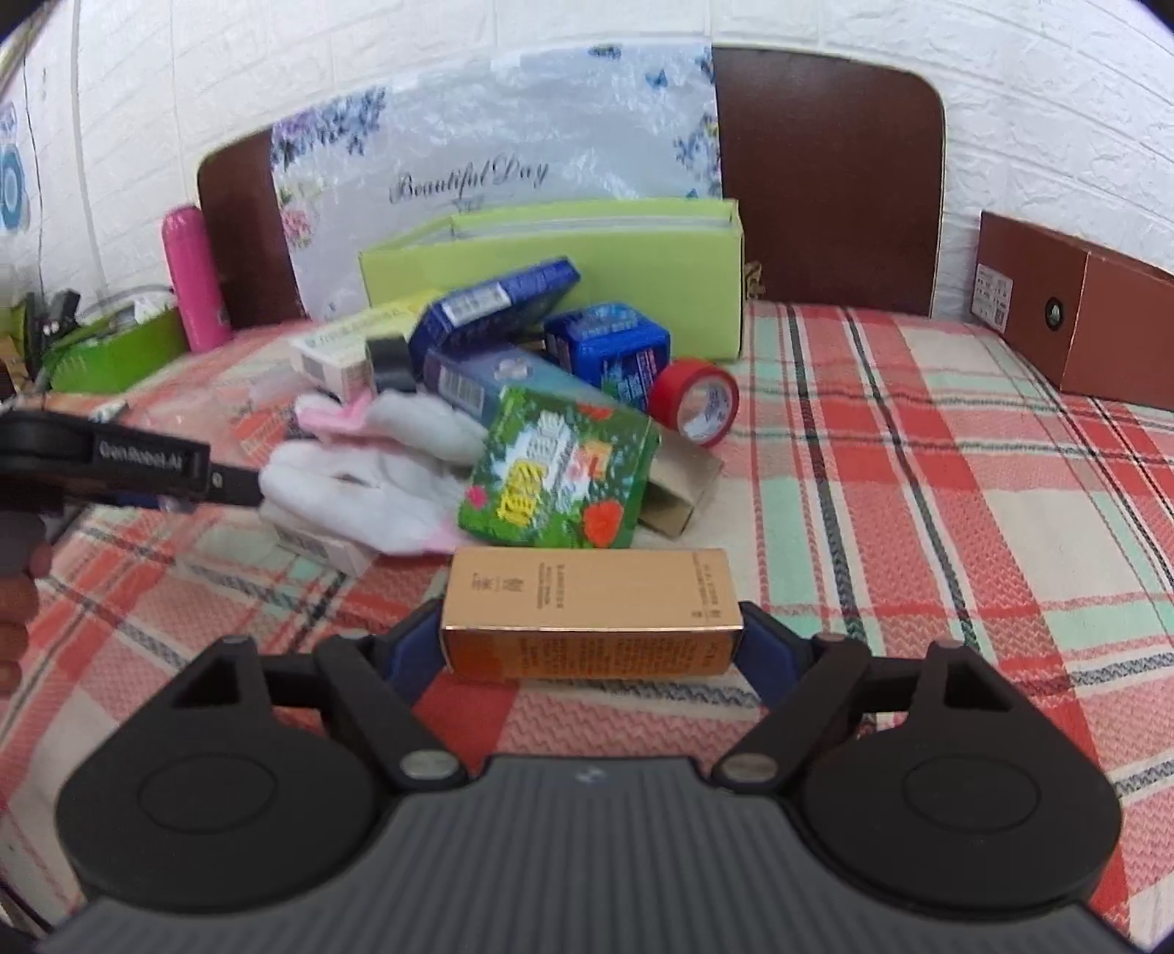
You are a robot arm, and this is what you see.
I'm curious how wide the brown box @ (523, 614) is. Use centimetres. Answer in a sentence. The physical width of the brown box @ (523, 614) comes out to 3.2cm.
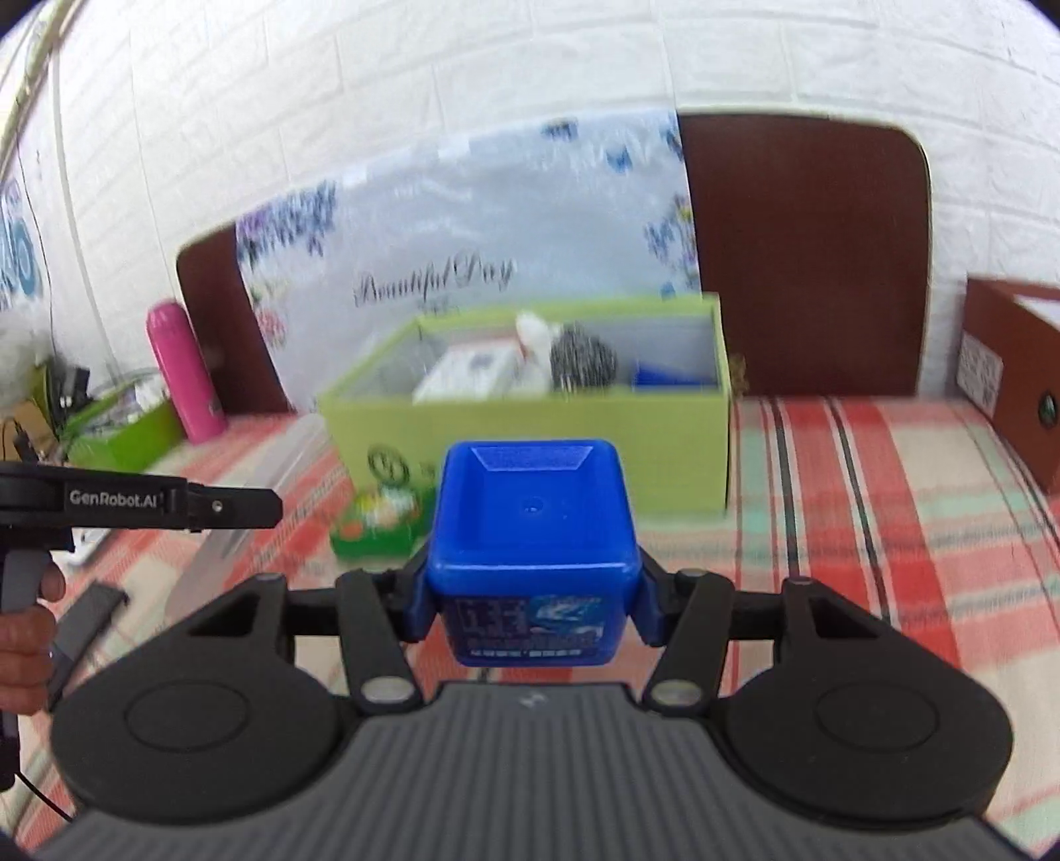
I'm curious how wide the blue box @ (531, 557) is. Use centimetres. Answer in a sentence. The physical width of the blue box @ (531, 557) comes out to 4.8cm.
